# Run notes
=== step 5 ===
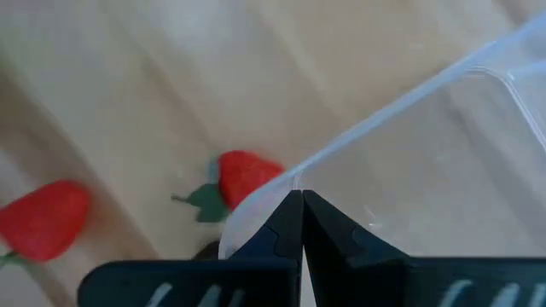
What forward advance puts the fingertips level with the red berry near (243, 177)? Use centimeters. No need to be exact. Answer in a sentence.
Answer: The remaining forward travel before the fingers are even with the red berry near (243, 177) is 3 cm.
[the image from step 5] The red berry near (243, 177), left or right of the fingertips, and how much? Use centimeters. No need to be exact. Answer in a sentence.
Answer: Compared with the fingertips, the red berry near (243, 177) sits off to the side by 3 cm left.
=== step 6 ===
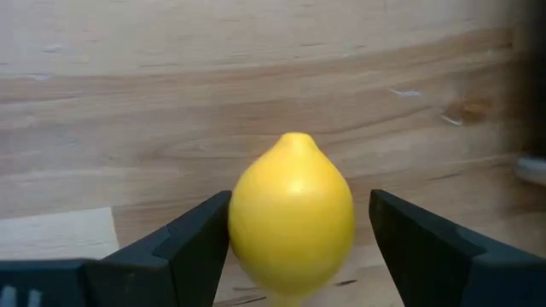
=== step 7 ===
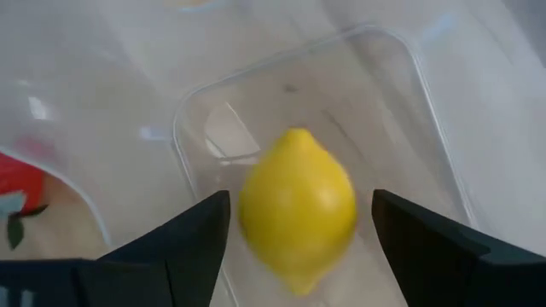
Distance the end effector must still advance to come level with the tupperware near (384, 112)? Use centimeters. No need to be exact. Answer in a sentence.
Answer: The forward offset of the tupperware near (384, 112) from the gripper's fingertips along the gripper's axis is 3 cm.
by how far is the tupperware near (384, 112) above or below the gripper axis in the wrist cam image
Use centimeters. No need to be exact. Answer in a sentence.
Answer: For the arm to point straight at the tupperware near (384, 112), its up/down shift in the gripper's own frame is 3 cm up.
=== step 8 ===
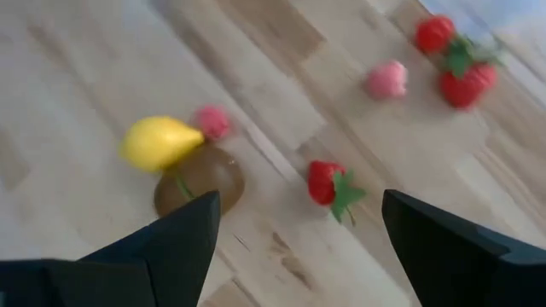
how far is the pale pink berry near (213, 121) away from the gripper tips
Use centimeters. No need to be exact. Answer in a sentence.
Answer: The distance from the fingertips to the pale pink berry near (213, 121) is 12 cm.
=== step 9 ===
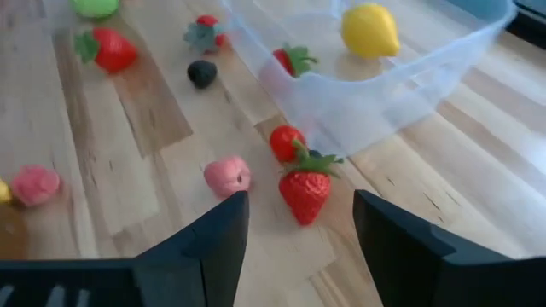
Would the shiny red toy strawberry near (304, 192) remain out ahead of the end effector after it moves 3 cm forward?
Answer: yes
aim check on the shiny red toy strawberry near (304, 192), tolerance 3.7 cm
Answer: yes
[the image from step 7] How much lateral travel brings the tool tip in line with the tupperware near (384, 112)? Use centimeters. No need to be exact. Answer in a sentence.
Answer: The left-right offset of the tupperware near (384, 112) with respect to the end effector is 4 cm right.
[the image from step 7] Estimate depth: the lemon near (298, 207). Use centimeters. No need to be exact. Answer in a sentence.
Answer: The lemon near (298, 207) lies at roughly 10 cm from the camera.
